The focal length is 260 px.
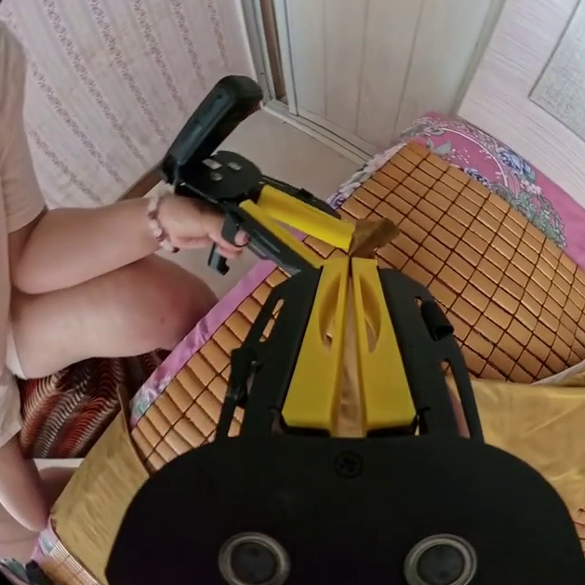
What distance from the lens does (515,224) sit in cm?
31.2

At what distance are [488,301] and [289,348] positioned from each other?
0.344 meters

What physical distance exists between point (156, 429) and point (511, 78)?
832mm

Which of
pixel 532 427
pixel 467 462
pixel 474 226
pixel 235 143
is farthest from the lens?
pixel 235 143

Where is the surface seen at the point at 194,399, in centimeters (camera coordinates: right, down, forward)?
(-13.8, 14.6, 33.9)

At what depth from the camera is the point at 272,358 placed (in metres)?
0.078

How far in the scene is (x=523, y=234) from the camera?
306 mm

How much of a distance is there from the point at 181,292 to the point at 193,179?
0.772ft

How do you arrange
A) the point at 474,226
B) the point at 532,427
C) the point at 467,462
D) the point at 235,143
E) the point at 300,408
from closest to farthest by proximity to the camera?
the point at 467,462
the point at 300,408
the point at 532,427
the point at 474,226
the point at 235,143

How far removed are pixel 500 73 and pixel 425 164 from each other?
0.255 m

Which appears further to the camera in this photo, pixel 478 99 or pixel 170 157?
pixel 478 99

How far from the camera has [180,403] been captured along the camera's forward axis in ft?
1.120

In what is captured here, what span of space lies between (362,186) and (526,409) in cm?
39.8

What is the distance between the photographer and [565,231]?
29.4cm

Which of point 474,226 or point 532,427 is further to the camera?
point 474,226

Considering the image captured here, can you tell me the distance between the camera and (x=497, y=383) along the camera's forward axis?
0.233 metres

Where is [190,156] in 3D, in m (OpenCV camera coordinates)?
(-0.091, -0.108, 0.193)

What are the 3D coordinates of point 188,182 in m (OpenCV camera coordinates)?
(-0.090, -0.087, 0.198)

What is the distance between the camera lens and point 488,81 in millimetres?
289

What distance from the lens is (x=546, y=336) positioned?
0.845 feet

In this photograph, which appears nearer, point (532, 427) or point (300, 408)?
point (300, 408)

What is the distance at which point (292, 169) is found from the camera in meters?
1.178

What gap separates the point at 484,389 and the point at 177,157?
1.299ft
